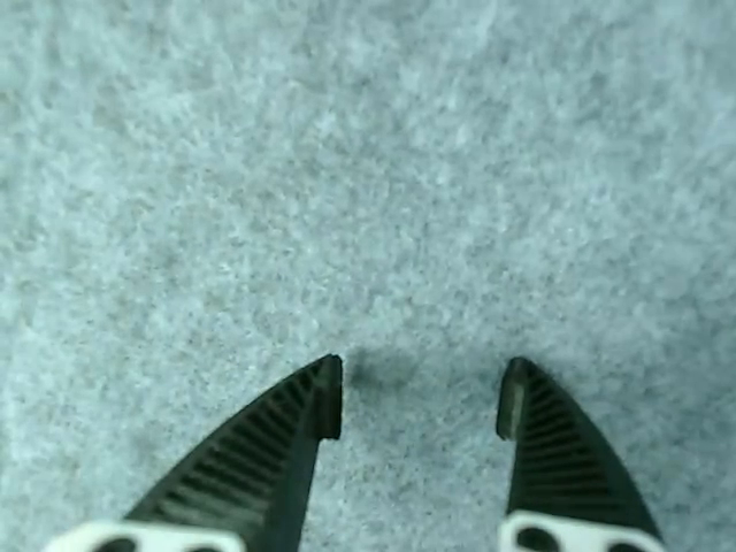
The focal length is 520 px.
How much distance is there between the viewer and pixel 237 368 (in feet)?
0.413

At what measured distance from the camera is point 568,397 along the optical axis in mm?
104

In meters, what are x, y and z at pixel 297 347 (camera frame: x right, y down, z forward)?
(-0.020, 0.017, 0.123)

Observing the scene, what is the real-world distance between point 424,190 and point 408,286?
0.071 ft

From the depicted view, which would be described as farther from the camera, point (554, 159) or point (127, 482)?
point (127, 482)

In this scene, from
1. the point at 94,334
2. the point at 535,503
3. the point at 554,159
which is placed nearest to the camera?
the point at 535,503

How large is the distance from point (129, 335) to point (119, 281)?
0.54 inches

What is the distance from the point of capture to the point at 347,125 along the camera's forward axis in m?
0.107

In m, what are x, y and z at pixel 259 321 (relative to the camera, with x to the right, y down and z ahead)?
(-0.028, 0.010, 0.122)

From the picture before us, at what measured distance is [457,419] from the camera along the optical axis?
0.123 m

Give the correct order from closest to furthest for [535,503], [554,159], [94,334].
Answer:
[535,503], [554,159], [94,334]

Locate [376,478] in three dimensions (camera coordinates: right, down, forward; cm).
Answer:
(-0.1, 5.1, 13.0)

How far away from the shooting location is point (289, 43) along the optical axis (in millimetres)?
104

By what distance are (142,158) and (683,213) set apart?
4.52 inches

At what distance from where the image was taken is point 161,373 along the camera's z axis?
12.9cm

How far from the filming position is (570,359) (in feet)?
0.382

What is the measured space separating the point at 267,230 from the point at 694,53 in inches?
3.60

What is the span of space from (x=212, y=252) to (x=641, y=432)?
0.107 metres

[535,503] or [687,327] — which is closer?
[535,503]

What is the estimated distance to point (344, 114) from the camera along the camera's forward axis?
107mm

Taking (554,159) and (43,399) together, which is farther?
(43,399)

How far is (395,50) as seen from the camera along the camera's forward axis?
0.336 feet

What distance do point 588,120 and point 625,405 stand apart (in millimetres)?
64
